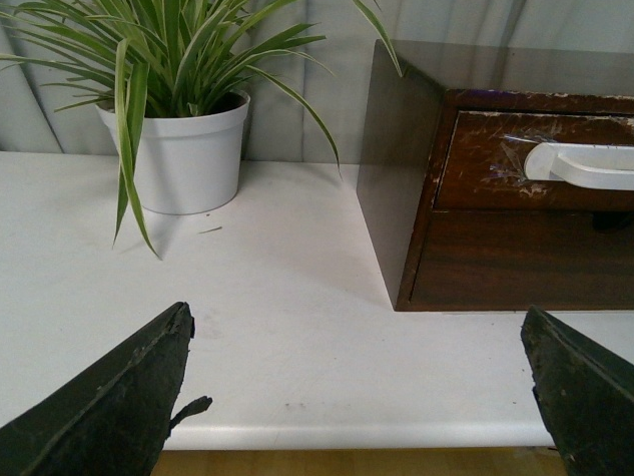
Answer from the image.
**Question:** What's the distance to pixel column 342, row 409 from the camera position (metres)? Just the number.
**Answer:** 0.29

**Question:** What's the distance to pixel column 110, row 63 from the camera position (metres)? Just the number.
**Answer:** 0.41

**Question:** What's the distance to pixel column 609, row 108 from the camera position (metres)? Just the number.
**Answer:** 0.28

**Question:** What's the distance to pixel column 25, row 300 from the camera position (metres)? Just the number.
**Answer:** 0.37

**Question:** What's the distance to pixel column 66, row 211 from the camera position (metres)? Just the number.
**Answer:** 0.50

**Question:** What's the distance to pixel column 144, row 85 from the camera position (metres)? Just the number.
**Answer:** 0.40

